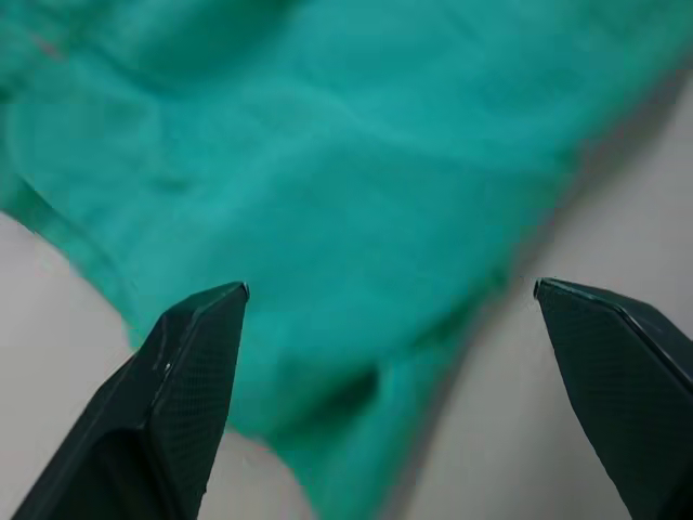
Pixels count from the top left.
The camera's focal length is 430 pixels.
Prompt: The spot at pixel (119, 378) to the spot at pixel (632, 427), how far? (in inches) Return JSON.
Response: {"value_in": 3.2}

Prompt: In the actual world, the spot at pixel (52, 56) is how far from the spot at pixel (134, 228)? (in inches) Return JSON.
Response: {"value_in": 3.4}

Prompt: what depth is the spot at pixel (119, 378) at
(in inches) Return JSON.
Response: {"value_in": 2.5}

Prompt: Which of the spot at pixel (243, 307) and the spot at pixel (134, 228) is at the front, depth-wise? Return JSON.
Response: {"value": "spot at pixel (243, 307)"}

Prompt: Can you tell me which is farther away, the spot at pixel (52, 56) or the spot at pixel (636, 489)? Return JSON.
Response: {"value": "spot at pixel (52, 56)"}

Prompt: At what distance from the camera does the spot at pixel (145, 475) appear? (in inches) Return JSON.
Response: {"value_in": 2.4}

